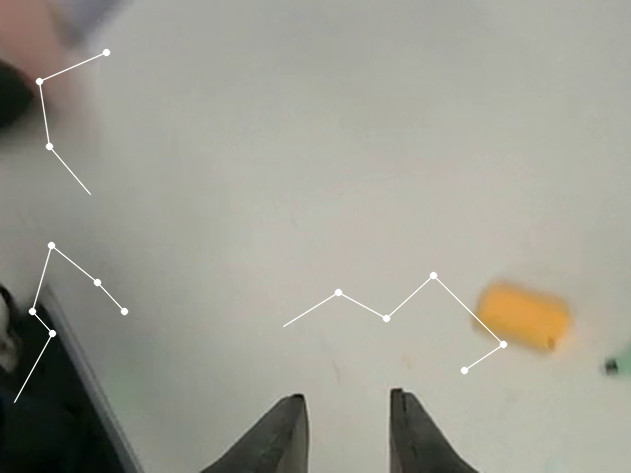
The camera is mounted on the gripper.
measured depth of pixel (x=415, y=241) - 39.5 cm
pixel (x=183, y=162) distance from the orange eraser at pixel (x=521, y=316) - 26.4 cm
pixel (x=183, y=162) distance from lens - 50.7 cm
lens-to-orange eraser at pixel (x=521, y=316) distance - 33.5 cm
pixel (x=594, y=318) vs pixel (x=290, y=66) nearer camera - pixel (x=594, y=318)
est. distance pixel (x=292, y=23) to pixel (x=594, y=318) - 28.4 cm
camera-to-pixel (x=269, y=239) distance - 44.5 cm
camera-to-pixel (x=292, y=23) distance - 50.3 cm
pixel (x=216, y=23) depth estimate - 54.1 cm
